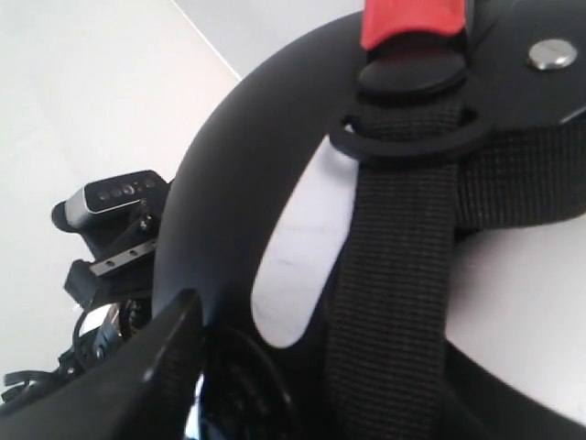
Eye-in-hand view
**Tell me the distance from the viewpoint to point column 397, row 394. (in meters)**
0.072 m

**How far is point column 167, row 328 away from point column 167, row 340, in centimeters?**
0.5 cm

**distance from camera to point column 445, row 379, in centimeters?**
7.7 cm

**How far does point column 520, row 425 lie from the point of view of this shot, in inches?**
2.5 in

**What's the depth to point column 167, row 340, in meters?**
0.088 m

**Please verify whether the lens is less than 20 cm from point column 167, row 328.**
yep

